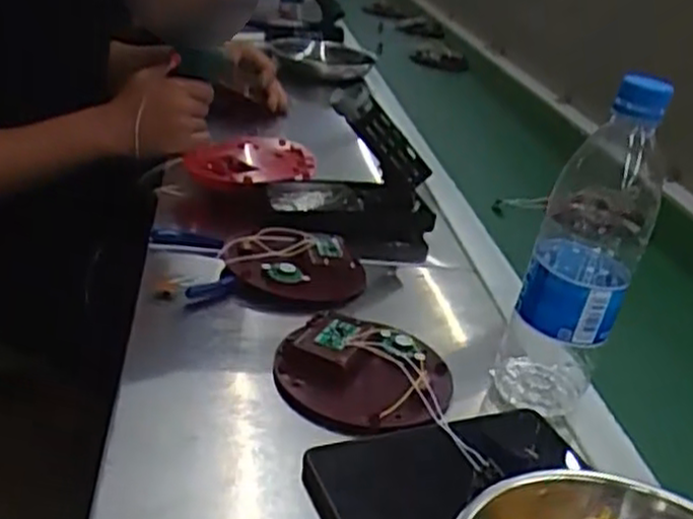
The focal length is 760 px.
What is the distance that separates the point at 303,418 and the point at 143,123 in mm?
542

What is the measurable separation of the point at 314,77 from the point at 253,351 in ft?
2.843

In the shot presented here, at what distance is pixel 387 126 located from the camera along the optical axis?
70.9 centimetres

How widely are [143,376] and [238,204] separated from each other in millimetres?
255

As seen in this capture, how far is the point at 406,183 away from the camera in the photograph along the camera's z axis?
0.766 meters

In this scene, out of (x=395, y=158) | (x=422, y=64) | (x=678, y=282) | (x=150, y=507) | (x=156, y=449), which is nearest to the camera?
(x=150, y=507)

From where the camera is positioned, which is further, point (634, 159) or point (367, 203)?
point (367, 203)

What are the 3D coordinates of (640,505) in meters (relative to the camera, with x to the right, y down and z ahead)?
(0.151, 0.127, 0.392)

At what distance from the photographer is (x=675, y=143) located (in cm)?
54.7

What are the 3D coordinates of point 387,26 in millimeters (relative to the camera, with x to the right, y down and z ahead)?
(94, -540, 1756)

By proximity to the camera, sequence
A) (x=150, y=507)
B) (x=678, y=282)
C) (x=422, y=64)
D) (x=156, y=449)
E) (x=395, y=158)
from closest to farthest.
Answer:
(x=150, y=507), (x=156, y=449), (x=678, y=282), (x=395, y=158), (x=422, y=64)

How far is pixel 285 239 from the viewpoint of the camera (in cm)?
64.7

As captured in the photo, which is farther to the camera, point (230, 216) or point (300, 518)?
point (230, 216)

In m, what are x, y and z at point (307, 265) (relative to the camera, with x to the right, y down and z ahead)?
(-0.032, 0.005, 0.626)

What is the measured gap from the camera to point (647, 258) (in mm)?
651

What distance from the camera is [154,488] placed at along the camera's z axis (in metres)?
0.412

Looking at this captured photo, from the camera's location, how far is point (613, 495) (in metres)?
0.405

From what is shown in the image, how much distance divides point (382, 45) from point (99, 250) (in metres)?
1.119

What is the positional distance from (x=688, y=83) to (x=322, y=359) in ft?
0.995

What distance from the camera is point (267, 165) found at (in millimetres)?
799

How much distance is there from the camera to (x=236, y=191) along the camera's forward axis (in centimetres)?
71.8

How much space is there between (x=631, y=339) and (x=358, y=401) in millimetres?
326

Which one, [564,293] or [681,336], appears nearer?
[564,293]
